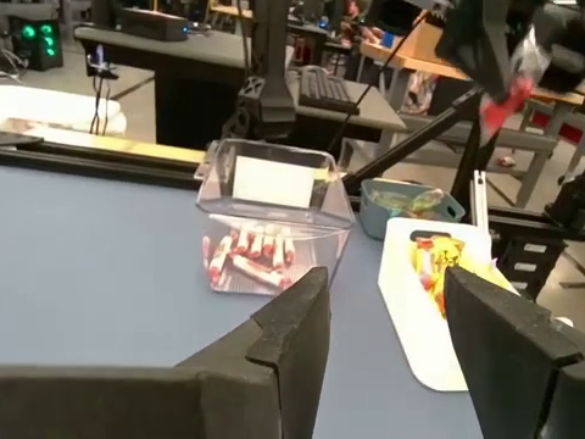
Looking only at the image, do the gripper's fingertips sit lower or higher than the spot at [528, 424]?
higher

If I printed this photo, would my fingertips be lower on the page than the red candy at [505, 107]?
yes

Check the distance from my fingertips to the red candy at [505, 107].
20.0 cm

